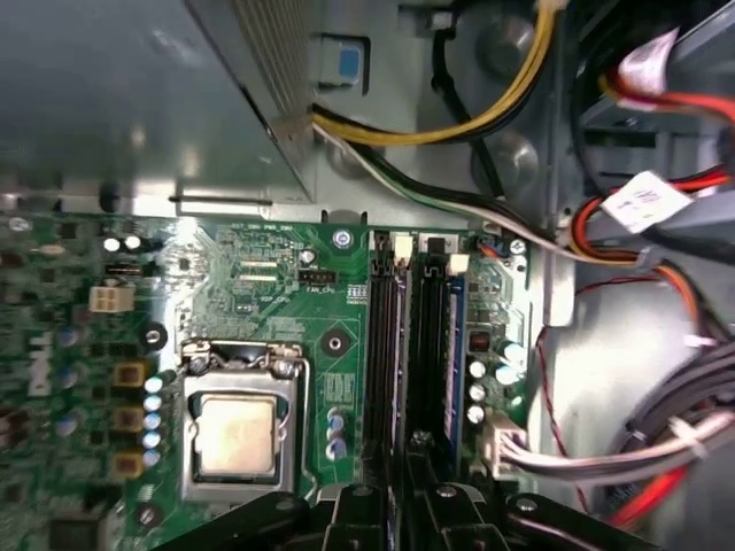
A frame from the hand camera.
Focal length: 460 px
[request] what depth is the green motherboard seen at (264,300) at
Report lengths in millimeters. Roughly is fine. Reply in plain English.
[reply] 188 millimeters, roughly.
[request] Would you say the processor socket seen at (237,434) sits under 300 millimeters away from the camera?
[reply] yes
[request] Along the viewing direction, how far away is pixel (70,246)? Report lengths in millimeters. Roughly is fine. Reply in plain English.
[reply] It's 186 millimeters away.
[request] Quick sanity check: pixel (241,455) more than 130 millimeters out from the camera?
[reply] yes
[request] Let me know the depth of pixel (518,29). Report lengths in millimeters. Roughly is fine. Reply in plain English.
[reply] Maybe 199 millimeters.
[request] Pixel (283,308) is how far from the camera? Report lengths in millimeters. Roughly is fine. Reply in plain English.
[reply] 189 millimeters from the camera.
[request] Depth estimate for pixel (114,206), please. Report lengths in millimeters. Roughly is fine. Reply in plain English.
[reply] Around 193 millimeters.
[request] Pixel (386,94) — depth? Report lengths in millimeters. Roughly is fine. Reply in plain English.
[reply] Approximately 200 millimeters.
